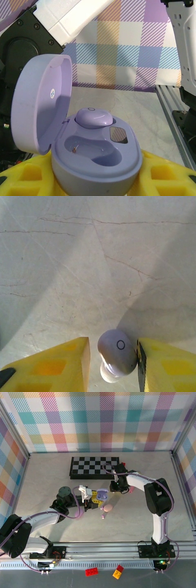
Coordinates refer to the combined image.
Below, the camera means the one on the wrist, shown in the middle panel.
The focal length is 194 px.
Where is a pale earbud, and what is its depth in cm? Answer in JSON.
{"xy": [117, 355], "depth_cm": 8.3}
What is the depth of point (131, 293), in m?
0.092
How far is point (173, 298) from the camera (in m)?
0.087
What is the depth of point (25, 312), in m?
0.113
